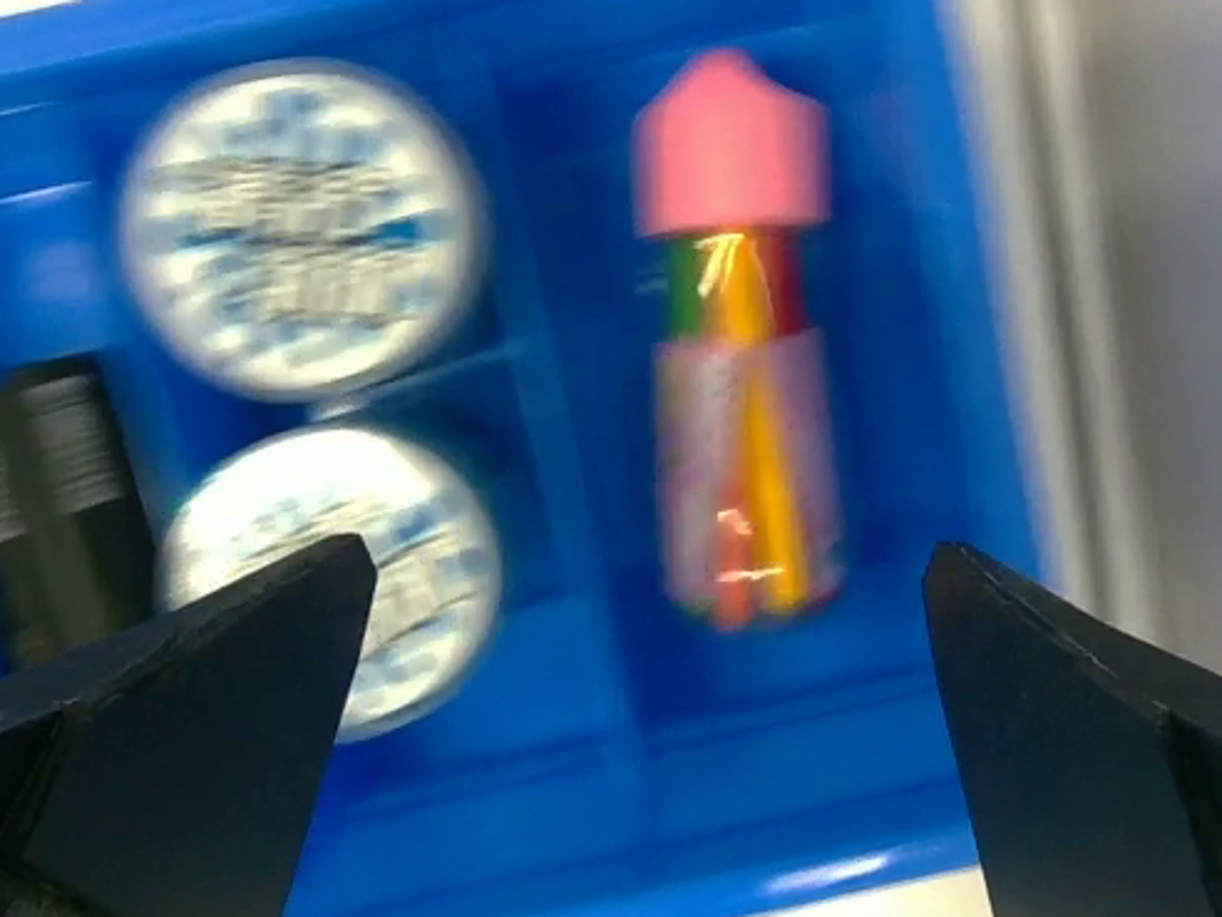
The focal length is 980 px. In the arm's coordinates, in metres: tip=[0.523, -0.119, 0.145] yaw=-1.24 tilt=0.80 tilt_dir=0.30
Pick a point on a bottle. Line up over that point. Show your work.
Bottle: at (728, 346)
Spot straight below the gripper: (647, 476)
Offset right in the picture ~ 0.019 m
Offset up in the picture ~ 0.035 m
Picture right, in the arm's axes = (cos(yaw), sin(yaw)) = (cos(-1.24), sin(-1.24)) = (0.325, -0.946)
Picture up, in the arm's axes = (-sin(yaw), cos(yaw)) = (0.946, 0.325)
Move = offset right * picture right + offset up * picture up = 0.019 * (0.325, -0.946) + 0.035 * (0.946, 0.325) = (0.039, -0.007) m
Target = tip + move = (0.523, -0.119) + (0.039, -0.007) = (0.562, -0.126) m
Distance to move = sqrt(0.039**2 + (-0.007)**2) = 0.040 m
Lined up to begin with (within 0.02 m)? 0.040 >= 0.02, so no
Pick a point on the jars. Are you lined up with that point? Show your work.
Jars: at (301, 227)
Spot straight below the gripper: (647, 476)
Offset right in the picture ~ -0.065 m
Offset up in the picture ~ 0.056 m
Picture right, in the arm's axes = (cos(yaw), sin(yaw)) = (cos(-1.24), sin(-1.24)) = (0.325, -0.946)
Picture up, in the arm's axes = (-sin(yaw), cos(yaw)) = (0.946, 0.325)
Move = offset right * picture right + offset up * picture up = -0.065 * (0.325, -0.946) + 0.056 * (0.946, 0.325) = (0.032, 0.080) m
Target = tip + move = (0.523, -0.119) + (0.032, 0.080) = (0.555, -0.039) m
Distance to move = sqrt(0.032**2 + 0.080**2) = 0.086 m
Lined up (within 0.02 m)? 0.086 >= 0.02, so no
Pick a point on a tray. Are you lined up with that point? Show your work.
Tray: at (684, 803)
Spot straight below the gripper: (647, 476)
Offset right in the picture ~ 0.010 m
Offset up in the picture ~ -0.072 m
Picture right, in the arm's axes = (cos(yaw), sin(yaw)) = (cos(-1.24), sin(-1.24)) = (0.325, -0.946)
Picture up, in the arm's axes = (-sin(yaw), cos(yaw)) = (0.946, 0.325)
Move = offset right * picture right + offset up * picture up = 0.010 * (0.325, -0.946) + (-0.072) * (0.946, 0.325) = (-0.065, -0.033) m
Target = tip + move = (0.523, -0.119) + (-0.065, -0.033) = (0.458, -0.152) m
Distance to move = sqrt((-0.065)**2 + (-0.033)**2) = 0.073 m
Lined up (within 0.02 m)? 0.073 >= 0.02, so no
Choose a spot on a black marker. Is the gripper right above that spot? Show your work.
Black marker: at (33, 498)
Spot straight below the gripper: (647, 476)
Offset right in the picture ~ -0.154 m
Offset up in the picture ~ -0.004 m
Picture right, in the arm's axes = (cos(yaw), sin(yaw)) = (cos(-1.24), sin(-1.24)) = (0.325, -0.946)
Picture up, in the arm's axes = (-sin(yaw), cos(yaw)) = (0.946, 0.325)
Move = offset right * picture right + offset up * picture up = -0.154 * (0.325, -0.946) + (-0.004) * (0.946, 0.325) = (-0.054, 0.144) m
Target = tip + move = (0.523, -0.119) + (-0.054, 0.144) = (0.469, 0.025) m
Distance to move = sqrt((-0.054)**2 + 0.144**2) = 0.154 m
Lined up (within 0.02 m)? 0.154 >= 0.02, so no
